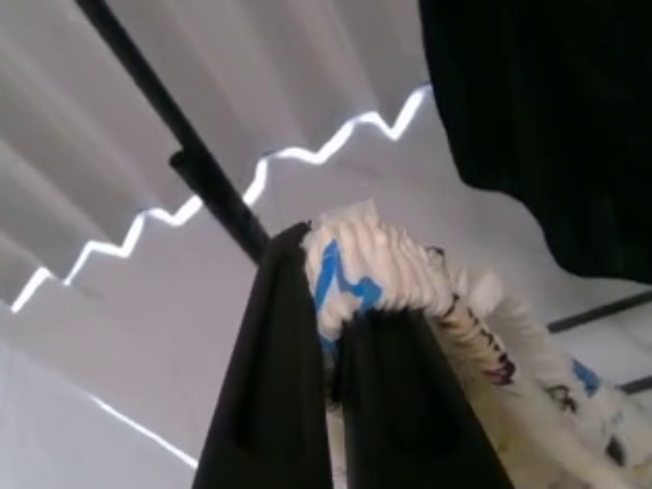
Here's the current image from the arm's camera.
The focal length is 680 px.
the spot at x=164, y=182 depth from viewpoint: 152.2cm
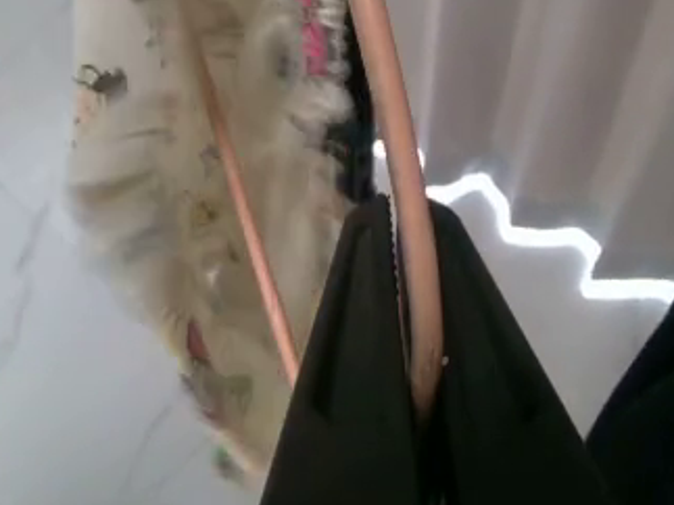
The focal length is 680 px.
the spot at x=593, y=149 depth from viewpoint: 123.5cm
